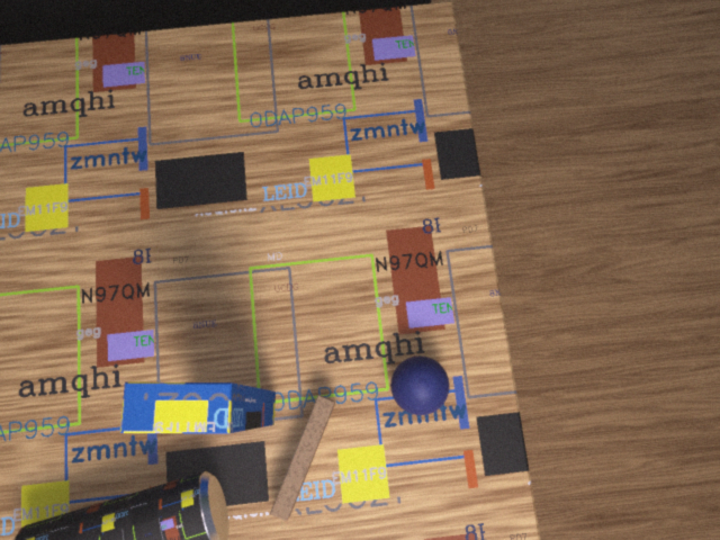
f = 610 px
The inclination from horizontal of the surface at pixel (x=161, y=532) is 4 degrees.
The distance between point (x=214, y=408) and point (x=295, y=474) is 15 centimetres.
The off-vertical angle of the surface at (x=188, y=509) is 74 degrees.
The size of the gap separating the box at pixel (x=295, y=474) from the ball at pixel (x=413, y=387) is 4 centimetres.
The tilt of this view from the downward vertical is 13 degrees.
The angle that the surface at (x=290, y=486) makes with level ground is 0 degrees.
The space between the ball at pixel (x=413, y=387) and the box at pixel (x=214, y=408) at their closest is 9 centimetres.
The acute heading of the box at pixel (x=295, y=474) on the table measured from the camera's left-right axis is 68 degrees.
